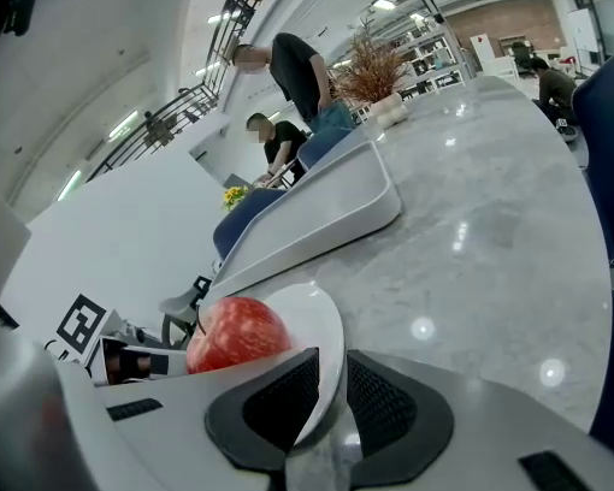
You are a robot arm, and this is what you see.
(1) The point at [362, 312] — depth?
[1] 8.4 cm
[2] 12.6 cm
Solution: [2] 12.6 cm
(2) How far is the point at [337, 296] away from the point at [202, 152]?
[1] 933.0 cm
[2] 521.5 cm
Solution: [2] 521.5 cm
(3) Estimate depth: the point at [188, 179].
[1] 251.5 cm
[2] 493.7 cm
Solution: [1] 251.5 cm
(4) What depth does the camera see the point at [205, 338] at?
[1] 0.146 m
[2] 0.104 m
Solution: [2] 0.104 m
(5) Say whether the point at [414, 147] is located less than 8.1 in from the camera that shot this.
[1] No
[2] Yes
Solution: [1] No
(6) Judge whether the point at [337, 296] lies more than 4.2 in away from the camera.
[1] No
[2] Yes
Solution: [2] Yes
